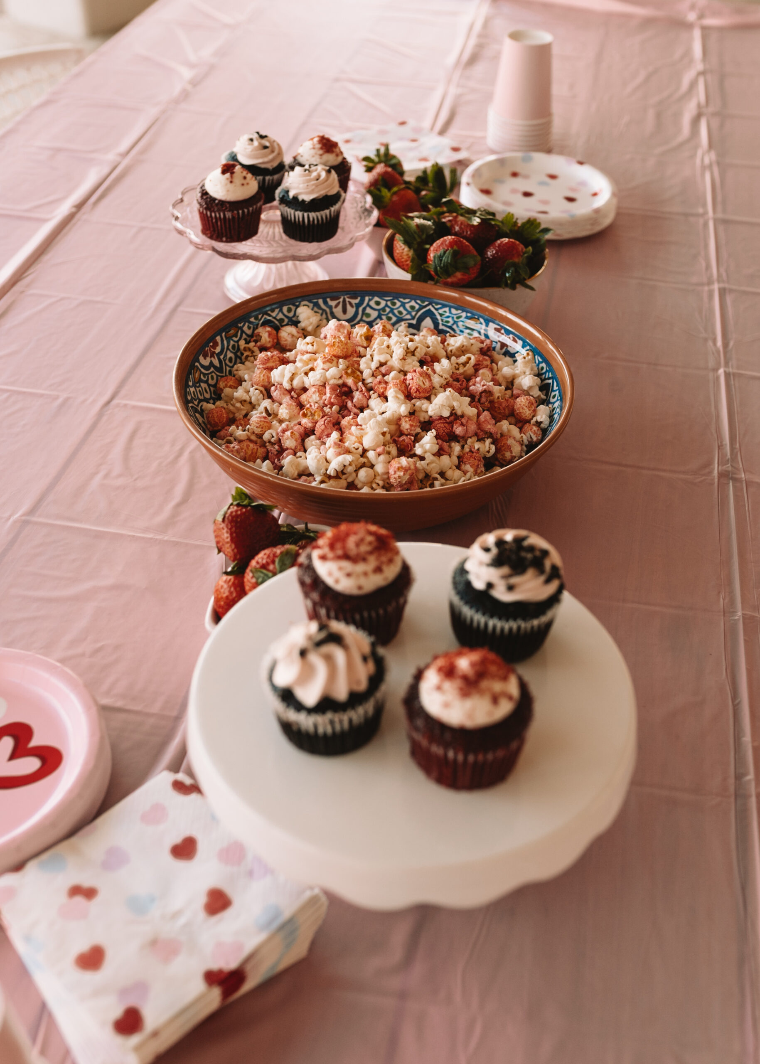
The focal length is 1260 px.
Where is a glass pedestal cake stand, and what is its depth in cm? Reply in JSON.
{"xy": [274, 245], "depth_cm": 117.7}
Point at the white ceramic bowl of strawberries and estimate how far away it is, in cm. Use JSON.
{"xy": [495, 295], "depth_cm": 112.5}
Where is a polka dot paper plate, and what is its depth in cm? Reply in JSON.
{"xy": [543, 192], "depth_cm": 140.3}
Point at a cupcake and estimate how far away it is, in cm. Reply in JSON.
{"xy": [467, 718], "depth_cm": 70.6}
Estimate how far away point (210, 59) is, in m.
1.689
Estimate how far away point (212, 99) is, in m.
1.587
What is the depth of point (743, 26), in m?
1.897
